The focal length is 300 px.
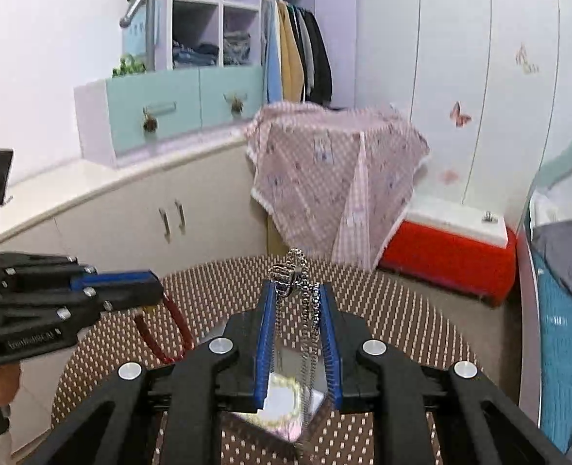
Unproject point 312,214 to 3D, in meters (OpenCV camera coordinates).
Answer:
(0.104, -0.070, 1.175)

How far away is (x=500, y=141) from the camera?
121.3 centimetres

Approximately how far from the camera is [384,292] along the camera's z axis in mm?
459

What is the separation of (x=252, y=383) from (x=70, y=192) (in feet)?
2.87

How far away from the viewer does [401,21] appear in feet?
3.98

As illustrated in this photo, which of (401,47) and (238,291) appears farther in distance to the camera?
(401,47)

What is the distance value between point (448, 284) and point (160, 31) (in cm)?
169.0

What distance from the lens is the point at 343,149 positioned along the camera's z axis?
1.01 m

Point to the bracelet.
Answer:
(171, 327)

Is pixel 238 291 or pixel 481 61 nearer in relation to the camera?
pixel 238 291

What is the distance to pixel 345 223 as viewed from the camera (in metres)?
1.03

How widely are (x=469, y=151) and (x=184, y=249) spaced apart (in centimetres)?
146.2

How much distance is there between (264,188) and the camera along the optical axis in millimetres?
1251

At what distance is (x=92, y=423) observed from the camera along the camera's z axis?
4.8 centimetres

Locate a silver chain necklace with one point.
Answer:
(308, 312)

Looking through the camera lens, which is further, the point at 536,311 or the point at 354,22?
the point at 354,22

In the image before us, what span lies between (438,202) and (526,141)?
2.035 feet

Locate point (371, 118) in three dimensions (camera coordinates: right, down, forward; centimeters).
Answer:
(38.3, -51.1, 124.5)

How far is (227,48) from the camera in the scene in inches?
41.68
